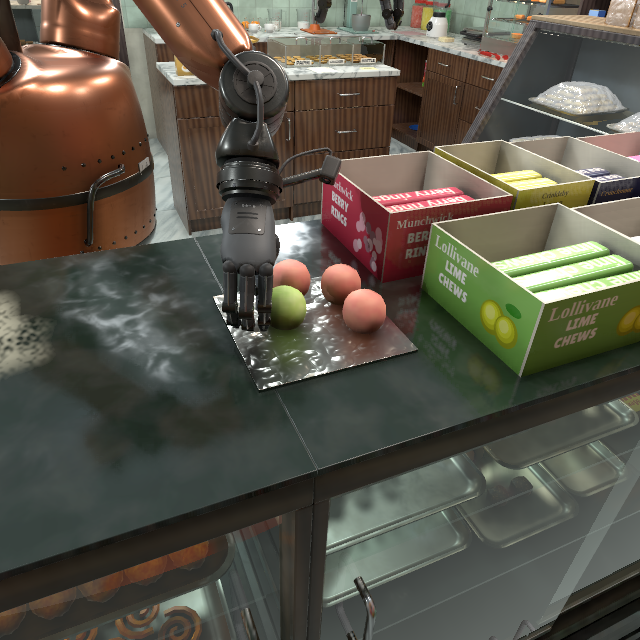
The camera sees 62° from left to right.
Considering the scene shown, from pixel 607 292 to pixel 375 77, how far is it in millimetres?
2881

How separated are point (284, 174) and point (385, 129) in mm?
690

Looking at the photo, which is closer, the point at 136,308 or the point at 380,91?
the point at 136,308

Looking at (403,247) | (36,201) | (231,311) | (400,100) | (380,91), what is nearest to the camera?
(231,311)

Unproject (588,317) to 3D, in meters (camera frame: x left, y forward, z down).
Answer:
(-0.257, 0.506, -0.002)

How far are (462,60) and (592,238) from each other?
145.95 inches

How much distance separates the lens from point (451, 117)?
13.299 feet

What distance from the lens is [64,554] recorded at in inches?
13.79

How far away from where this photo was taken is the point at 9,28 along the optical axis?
0.882 metres

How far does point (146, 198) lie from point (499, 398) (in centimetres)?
80.0

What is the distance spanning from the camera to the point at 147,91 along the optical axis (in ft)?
14.617

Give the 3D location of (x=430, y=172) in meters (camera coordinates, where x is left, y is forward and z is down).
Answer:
(-0.169, 0.808, -0.226)

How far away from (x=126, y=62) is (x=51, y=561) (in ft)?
15.490

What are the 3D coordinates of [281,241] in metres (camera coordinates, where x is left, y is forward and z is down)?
(0.054, 0.737, -0.110)

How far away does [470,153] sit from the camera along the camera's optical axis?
2.730 ft

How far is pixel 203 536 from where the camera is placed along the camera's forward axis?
16.05 inches

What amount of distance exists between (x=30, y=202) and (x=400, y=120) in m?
4.593

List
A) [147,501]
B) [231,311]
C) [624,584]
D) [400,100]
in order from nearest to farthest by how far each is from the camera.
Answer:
[147,501], [231,311], [624,584], [400,100]

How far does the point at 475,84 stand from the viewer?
373.3 centimetres

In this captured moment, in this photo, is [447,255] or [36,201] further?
[36,201]

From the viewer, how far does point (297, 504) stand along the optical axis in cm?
43.5

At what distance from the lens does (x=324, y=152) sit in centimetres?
315.6

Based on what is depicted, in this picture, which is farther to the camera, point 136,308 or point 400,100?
point 400,100
